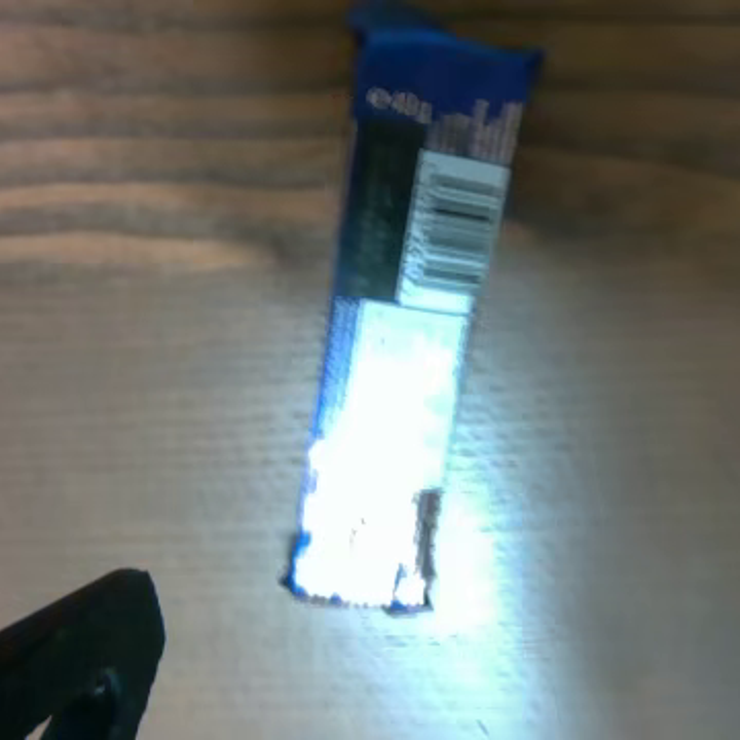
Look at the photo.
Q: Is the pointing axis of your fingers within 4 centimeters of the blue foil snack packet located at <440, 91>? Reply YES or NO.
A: NO.
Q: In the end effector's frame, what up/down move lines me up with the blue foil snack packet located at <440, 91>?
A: It's 6.4 centimeters up.
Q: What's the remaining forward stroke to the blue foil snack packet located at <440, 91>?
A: Close to 6.6 centimeters.
